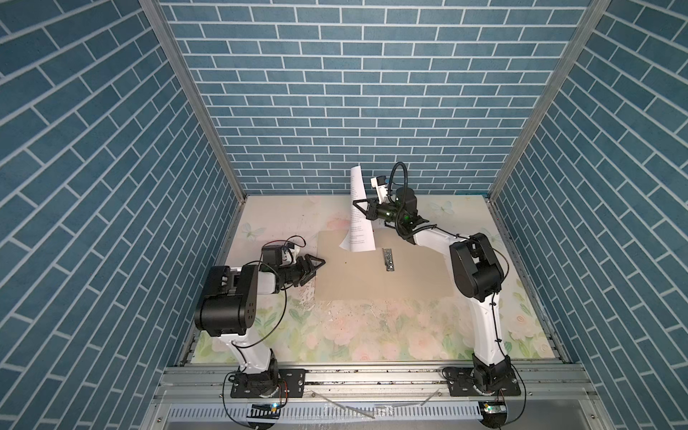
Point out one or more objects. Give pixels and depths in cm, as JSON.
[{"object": "aluminium front rail frame", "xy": [334, 397], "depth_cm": 74.0}]
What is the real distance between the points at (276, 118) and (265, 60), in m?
0.198
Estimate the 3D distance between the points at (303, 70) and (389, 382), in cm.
100.0
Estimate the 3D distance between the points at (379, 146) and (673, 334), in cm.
94.7
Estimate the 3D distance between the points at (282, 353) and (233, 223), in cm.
64.3
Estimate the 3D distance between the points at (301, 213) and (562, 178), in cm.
98.0
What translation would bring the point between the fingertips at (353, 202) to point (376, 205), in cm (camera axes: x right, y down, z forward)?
7.4, 1.6, -8.3
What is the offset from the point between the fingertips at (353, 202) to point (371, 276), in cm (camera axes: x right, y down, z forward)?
6.6, 26.6, 1.9
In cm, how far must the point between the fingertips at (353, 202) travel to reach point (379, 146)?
29.3
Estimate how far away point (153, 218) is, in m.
0.733
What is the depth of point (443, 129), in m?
1.018
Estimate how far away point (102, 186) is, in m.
0.583
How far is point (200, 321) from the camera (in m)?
0.482
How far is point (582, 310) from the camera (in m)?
0.780
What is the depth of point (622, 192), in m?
0.666
